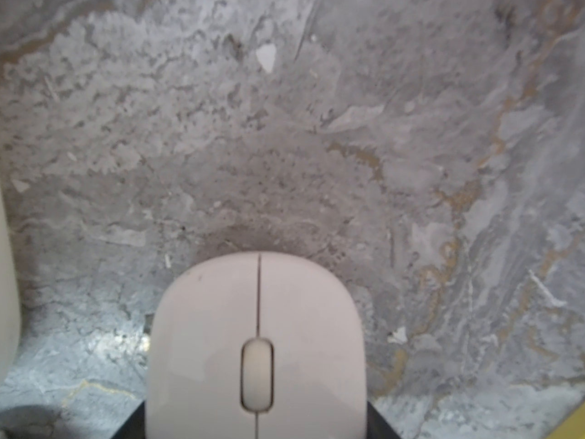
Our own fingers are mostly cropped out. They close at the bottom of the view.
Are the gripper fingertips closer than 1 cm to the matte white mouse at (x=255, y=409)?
no
